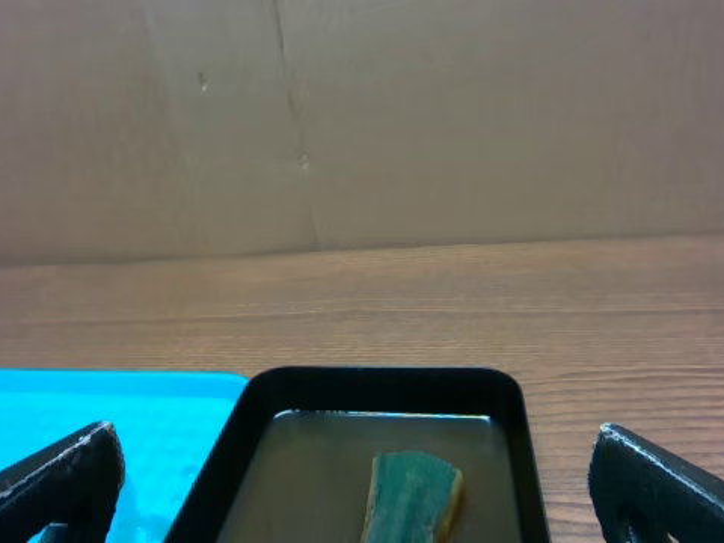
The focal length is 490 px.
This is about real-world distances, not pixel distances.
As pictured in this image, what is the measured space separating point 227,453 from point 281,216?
382 millimetres

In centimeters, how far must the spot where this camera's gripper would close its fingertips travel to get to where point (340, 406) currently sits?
27.7

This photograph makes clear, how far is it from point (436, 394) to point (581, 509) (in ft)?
0.361

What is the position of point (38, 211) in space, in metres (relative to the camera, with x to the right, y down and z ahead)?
(-0.459, -0.085, 0.682)

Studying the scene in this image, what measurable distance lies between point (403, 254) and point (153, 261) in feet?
1.166

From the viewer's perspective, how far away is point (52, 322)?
1.813 feet

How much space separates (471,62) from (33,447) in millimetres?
538

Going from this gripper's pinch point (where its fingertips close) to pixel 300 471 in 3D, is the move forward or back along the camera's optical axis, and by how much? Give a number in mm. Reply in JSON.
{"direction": "forward", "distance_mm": 227}

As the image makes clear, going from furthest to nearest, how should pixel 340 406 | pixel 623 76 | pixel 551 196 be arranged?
pixel 551 196 > pixel 623 76 > pixel 340 406

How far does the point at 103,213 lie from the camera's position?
668 millimetres

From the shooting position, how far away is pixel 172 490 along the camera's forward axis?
0.317m

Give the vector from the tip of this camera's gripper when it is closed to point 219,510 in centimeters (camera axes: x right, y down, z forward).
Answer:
(-8.3, 10.8, 19.4)

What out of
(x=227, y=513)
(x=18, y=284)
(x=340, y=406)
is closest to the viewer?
(x=227, y=513)

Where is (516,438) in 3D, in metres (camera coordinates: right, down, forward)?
(0.096, 0.104, 0.305)

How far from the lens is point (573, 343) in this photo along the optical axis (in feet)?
1.379

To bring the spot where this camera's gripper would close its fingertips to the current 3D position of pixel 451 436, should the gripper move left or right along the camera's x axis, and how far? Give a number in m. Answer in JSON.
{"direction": "right", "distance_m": 0.063}

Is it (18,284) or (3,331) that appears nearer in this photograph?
(3,331)

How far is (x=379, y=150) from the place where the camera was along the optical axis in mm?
581

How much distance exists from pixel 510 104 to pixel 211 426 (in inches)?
17.49

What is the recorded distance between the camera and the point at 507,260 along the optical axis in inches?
22.78

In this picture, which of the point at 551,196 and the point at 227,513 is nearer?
the point at 227,513

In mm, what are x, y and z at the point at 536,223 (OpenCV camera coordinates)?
(213, -58, 603)

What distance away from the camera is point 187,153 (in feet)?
2.004

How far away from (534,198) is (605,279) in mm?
131

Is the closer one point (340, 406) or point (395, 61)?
point (340, 406)

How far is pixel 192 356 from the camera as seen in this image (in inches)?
18.21

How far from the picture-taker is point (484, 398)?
0.339 m
